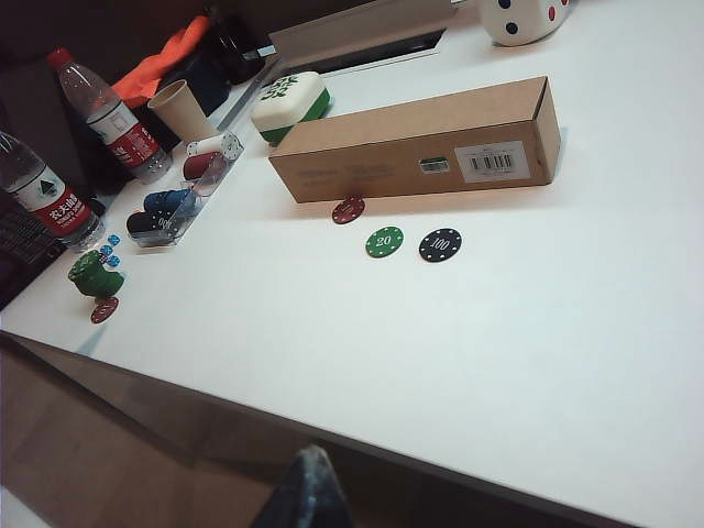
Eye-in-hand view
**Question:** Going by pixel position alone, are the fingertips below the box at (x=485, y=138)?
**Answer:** Yes.

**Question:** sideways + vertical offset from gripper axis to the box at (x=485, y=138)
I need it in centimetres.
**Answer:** The gripper should go 10.9 cm right and 5.0 cm down.

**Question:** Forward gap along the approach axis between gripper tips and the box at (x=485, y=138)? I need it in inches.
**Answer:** Roughly 14.0 in ahead of the tips.

